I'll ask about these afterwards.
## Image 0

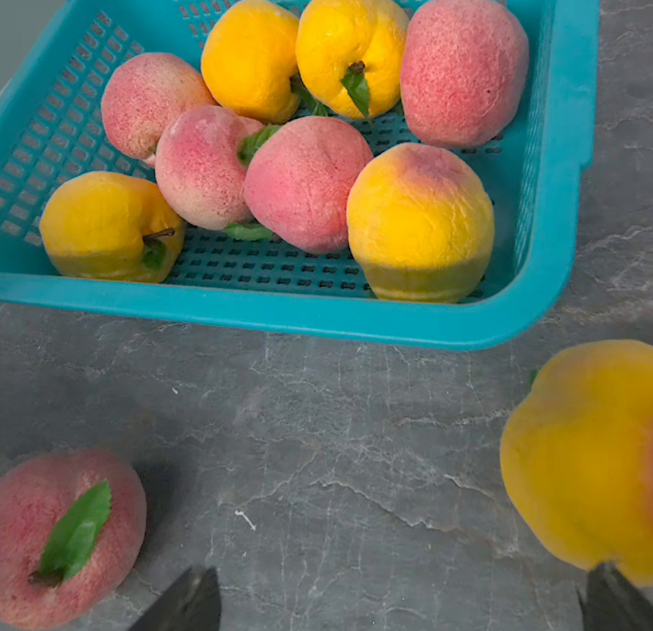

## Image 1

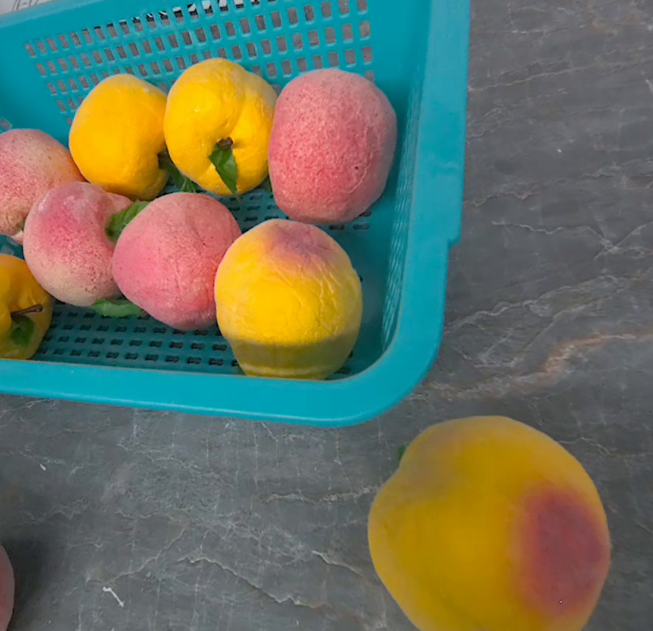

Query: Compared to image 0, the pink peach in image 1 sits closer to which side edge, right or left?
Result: left
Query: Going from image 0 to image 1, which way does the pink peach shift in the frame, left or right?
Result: left
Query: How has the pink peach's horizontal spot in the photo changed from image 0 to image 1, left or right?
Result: left
